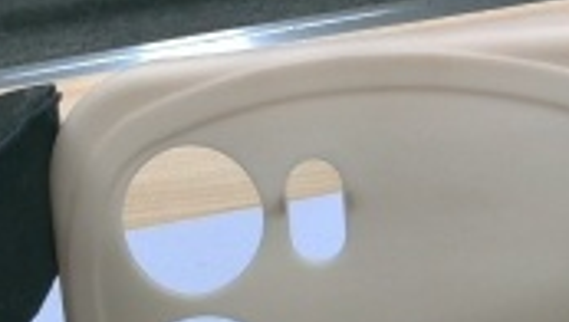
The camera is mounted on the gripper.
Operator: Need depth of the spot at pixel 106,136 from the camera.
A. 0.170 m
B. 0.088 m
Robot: B
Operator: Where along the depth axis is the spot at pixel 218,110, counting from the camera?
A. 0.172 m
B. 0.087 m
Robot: B
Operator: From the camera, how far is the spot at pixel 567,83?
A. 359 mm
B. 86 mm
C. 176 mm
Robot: B
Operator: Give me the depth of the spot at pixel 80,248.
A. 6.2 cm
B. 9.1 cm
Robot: B
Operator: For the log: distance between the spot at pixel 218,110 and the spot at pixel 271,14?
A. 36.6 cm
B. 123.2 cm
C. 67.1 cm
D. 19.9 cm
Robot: B
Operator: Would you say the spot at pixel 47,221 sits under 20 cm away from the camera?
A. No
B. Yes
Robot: B
